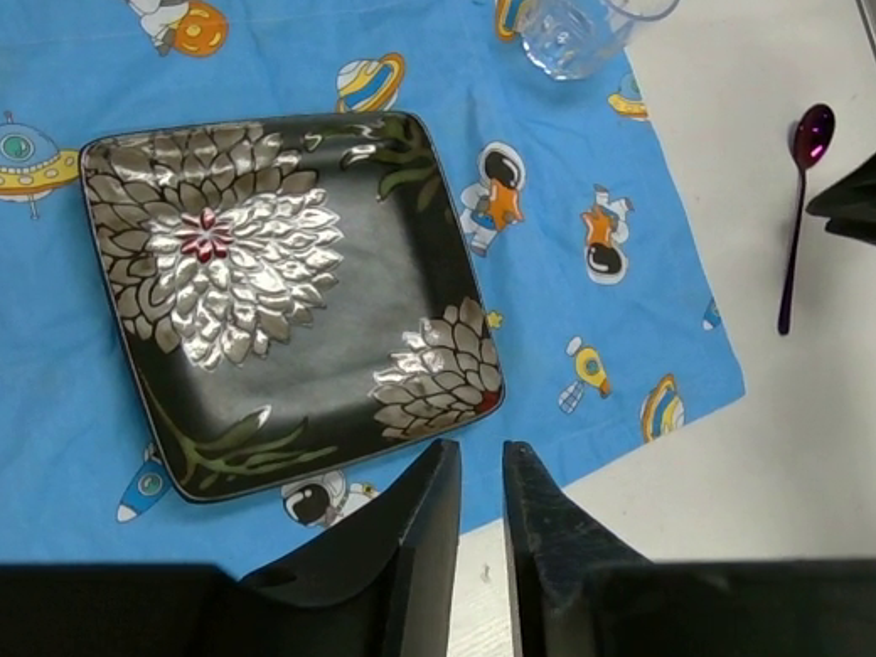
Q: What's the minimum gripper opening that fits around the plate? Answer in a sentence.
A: The width of the plate is 19.1 cm.
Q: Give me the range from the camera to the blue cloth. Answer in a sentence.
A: The distance between the lens and the blue cloth is 46.3 cm.
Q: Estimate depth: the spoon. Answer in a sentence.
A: The spoon appears at a camera distance of 56.2 cm.
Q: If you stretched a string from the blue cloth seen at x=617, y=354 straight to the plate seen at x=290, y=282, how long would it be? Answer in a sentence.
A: The straight-line distance between the blue cloth seen at x=617, y=354 and the plate seen at x=290, y=282 is 22.4 cm.
